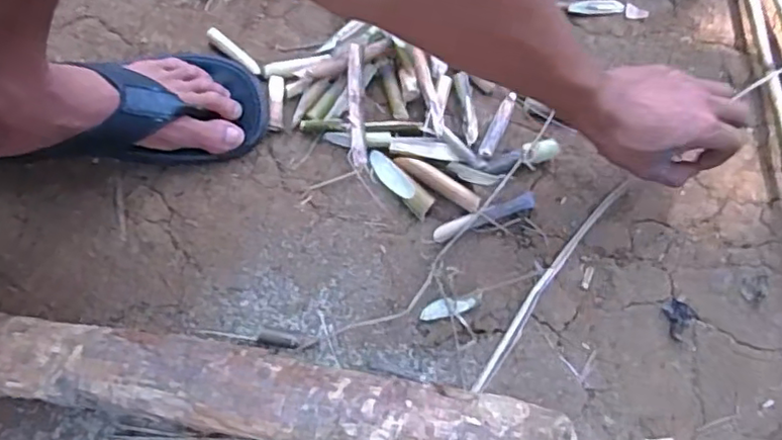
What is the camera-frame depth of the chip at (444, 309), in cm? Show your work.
Edges: (419, 314), (477, 301)
Actual span across the line of sight: about 5.1 cm
Span in the image = sqrt((477 - 419)^2 + (314 - 301)^2) = 59 px
Focal length: about 620 px
Depth = focal length * actual span / span in the image = 620 * 5.1 / 59 = 53.6 cm
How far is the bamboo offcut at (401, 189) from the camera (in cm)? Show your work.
Edges: (369, 154), (429, 211)
Actual span across the line of sight: about 7.6 cm
Span in the image = sqrt((429 - 369)^2 + (211 - 154)^2) = 83 px
Depth = focal length * actual span / span in the image = 620 * 7.6 / 83 = 56.8 cm
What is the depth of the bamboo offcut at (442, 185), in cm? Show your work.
Edges: (397, 156), (479, 208)
Actual span across the line of sight: about 8.8 cm
Span in the image = sqrt((479 - 397)^2 + (208 - 156)^2) = 97 px
Depth = focal length * actual span / span in the image = 620 * 8.8 / 97 = 56.2 cm
